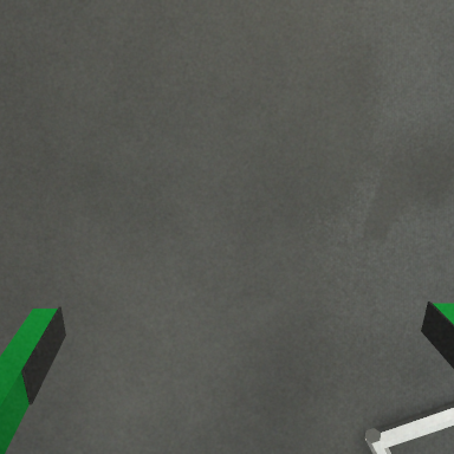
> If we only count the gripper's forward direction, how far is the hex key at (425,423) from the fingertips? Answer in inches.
Along the tool axis, the hex key at (425,423) sits beyond the tool tip by 1.8 inches.
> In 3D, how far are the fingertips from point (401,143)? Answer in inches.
The gap from the gripper tips to point (401,143) is around 3.6 inches.
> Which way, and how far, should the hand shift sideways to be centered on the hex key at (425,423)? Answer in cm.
The horizontal offset in the image from the tool tip to the hex key at (425,423) is 10.0 centimeters to the right.
